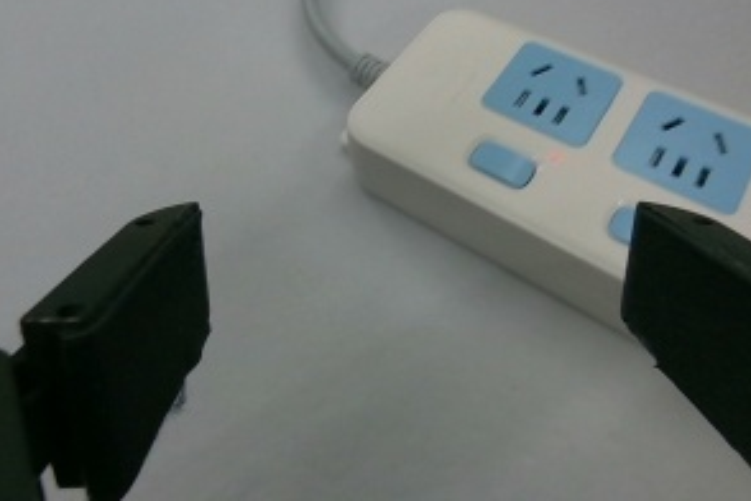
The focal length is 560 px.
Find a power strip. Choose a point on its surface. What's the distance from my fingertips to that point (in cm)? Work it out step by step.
Where the fingertips would meet: pixel (423, 226), depth ≈ 11.2 cm
Power strip: pixel (514, 139), depth ≈ 16.4 cm
Forward = object depth - fingertip depth = 16.4 - 11.2 = 5.2 cm
Right of the fingertips ≈ 3.2 cm
Down from the fingertips ≈ -2.3 cm
Total distance = √(forward² + right² + down²) = √(5.2² + 3.2² + (-2.3)²) = 6.5 cm
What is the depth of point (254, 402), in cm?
15.5
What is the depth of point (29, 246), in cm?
18.8
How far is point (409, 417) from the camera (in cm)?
15.1
